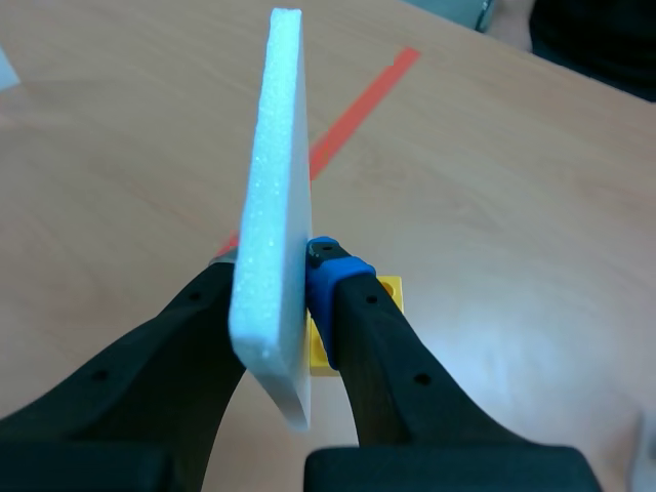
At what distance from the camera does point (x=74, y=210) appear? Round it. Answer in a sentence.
That's 31 centimeters.
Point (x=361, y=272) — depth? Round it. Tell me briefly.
Somewhere near 10 centimeters.
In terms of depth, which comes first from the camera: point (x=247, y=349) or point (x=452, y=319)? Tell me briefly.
Closer: point (x=247, y=349)
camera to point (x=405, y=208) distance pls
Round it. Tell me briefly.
Roughly 34 centimeters from the viewpoint.
